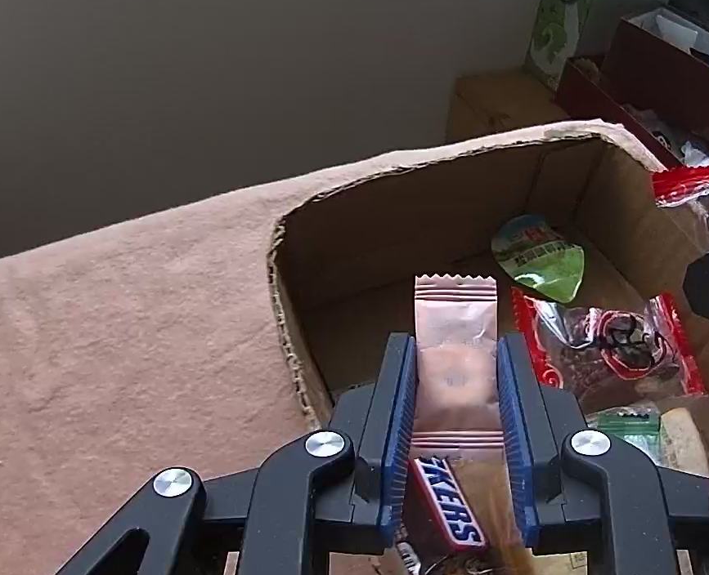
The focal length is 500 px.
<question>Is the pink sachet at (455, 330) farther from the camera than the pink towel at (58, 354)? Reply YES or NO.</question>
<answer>NO.</answer>
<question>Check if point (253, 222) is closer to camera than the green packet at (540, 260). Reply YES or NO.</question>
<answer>NO.</answer>
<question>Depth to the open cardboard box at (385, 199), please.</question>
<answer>It's about 19.5 centimetres away.</answer>
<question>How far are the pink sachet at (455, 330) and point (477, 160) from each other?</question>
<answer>My estimate is 10.2 centimetres.</answer>
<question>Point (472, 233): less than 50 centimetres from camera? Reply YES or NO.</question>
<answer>YES.</answer>
